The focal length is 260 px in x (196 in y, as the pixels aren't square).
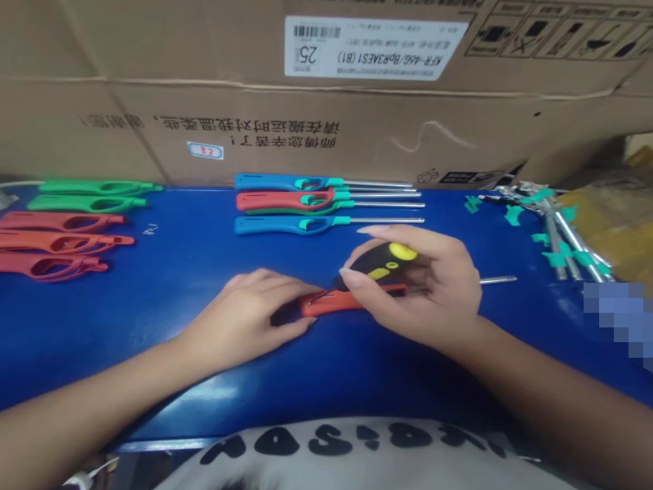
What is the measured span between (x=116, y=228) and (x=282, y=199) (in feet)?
0.737

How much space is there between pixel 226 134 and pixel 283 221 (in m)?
0.151

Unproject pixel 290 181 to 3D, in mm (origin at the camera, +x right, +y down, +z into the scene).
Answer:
(-53, -119, 372)

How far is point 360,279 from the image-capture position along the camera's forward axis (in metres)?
0.167

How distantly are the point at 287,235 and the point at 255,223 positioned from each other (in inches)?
1.86

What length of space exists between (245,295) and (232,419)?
5.67 inches

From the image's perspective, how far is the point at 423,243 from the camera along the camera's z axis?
5.78 inches

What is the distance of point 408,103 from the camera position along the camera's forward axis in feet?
0.958

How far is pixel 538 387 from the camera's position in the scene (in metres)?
0.222

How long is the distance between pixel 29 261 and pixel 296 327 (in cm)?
32.3

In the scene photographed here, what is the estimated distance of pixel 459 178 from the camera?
0.434 m

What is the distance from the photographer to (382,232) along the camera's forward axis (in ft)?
0.494

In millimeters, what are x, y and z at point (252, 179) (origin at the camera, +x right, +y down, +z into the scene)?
(-104, -121, 360)

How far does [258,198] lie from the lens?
1.117ft

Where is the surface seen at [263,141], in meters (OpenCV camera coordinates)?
(-0.078, -0.167, 0.318)

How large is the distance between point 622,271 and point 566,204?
136 mm

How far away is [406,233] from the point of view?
0.149 m

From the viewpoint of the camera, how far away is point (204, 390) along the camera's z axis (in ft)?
0.740
